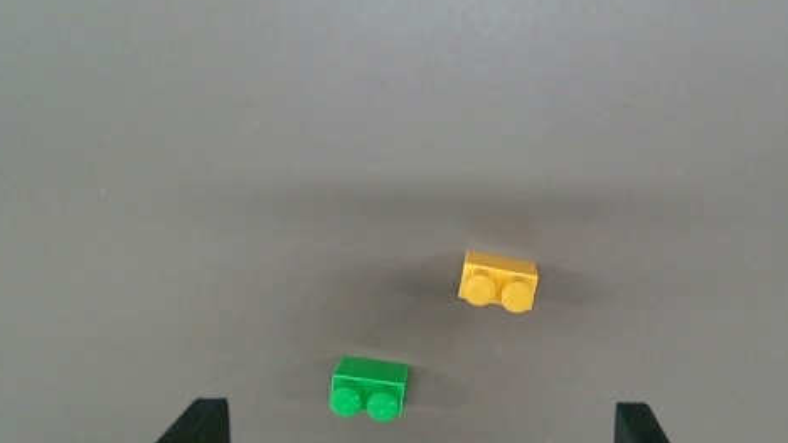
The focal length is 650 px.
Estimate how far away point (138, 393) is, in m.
0.601
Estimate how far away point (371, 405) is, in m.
0.545
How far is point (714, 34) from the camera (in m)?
0.543
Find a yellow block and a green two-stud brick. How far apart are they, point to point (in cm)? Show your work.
Yellow block: pixel (492, 280), depth ~ 53.7 cm
Green two-stud brick: pixel (366, 384), depth ~ 55.6 cm
Gap across the image ~ 14.1 cm
Depth gap = 55.6 - 53.7 = 1.9 cm
Straight-line distance = sqrt(gap across the image**2 + depth gap**2) = sqrt(14.1**2 + 1.9**2) = 14.2 cm
